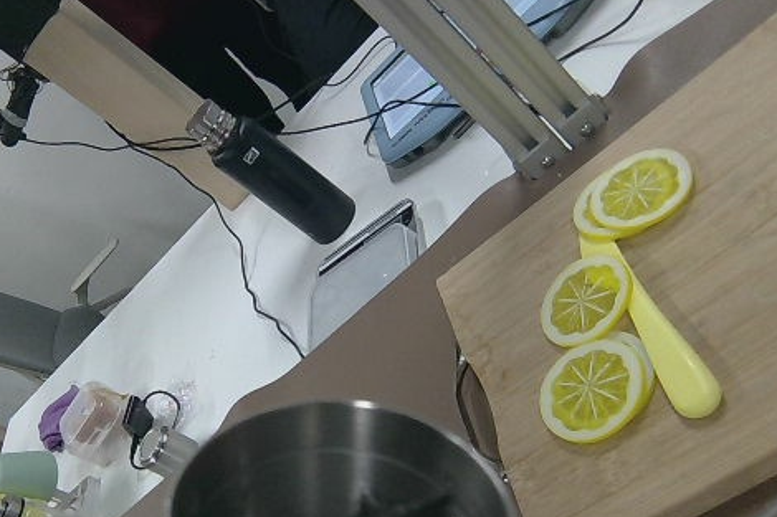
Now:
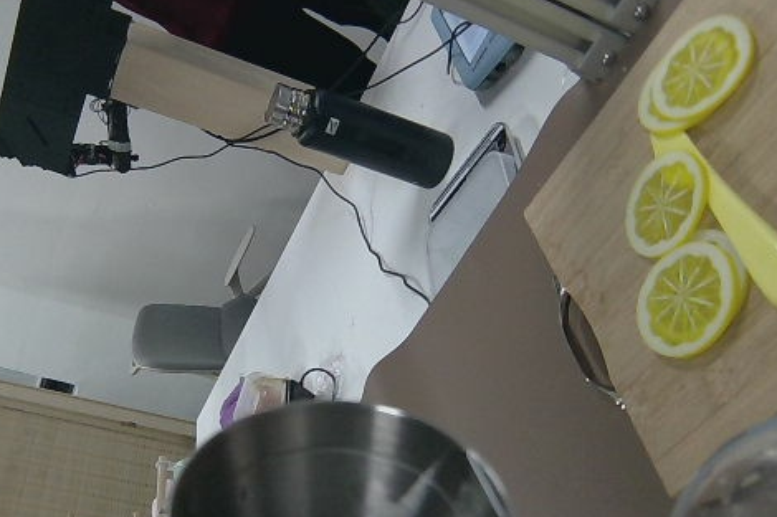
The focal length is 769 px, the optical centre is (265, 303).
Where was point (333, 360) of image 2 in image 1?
[182, 387]
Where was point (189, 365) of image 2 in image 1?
[13, 362]
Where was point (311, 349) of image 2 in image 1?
[160, 371]
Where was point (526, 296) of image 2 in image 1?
[421, 360]
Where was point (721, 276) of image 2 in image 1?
[630, 375]
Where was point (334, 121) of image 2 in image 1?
[254, 151]
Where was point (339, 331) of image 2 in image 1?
[196, 359]
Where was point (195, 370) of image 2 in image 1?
[19, 369]
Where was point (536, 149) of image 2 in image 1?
[458, 226]
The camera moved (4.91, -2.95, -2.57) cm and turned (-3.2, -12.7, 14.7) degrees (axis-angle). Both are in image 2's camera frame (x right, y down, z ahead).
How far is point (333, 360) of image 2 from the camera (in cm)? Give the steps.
Match in image 1: (182, 387)
Lens distortion: small
Without the rotation = (182, 387) rotated by (3.2, 12.7, -14.7) degrees = (370, 341)
Shift in x = 370 − 333 = 37 px
Pixels from centre = 370 − 265 = 105 px
Depth = (focal length × move right − pixels from centre × move ahead) / shift = (769 × 4.91 − 105 × (-2.57)) / 37 = (3775.79 − (-269.85)) / 37 = 4045.64 / 37 = 109.3 cm
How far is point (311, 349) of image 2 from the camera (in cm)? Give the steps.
Match in image 1: (160, 371)
Lens distortion: small
Without the rotation = (160, 371) rotated by (3.2, 12.7, -14.7) degrees = (345, 330)
Shift in x = 345 − 311 = 34 px
Pixels from centre = 345 − 265 = 80 px
Depth = (focal length × move right − pixels from centre × move ahead) / shift = (769 × 4.91 − 80 × (-2.57)) / 34 = (3775.79 − (-205.6)) / 34 = 3981.39 / 34 = 117.1 cm
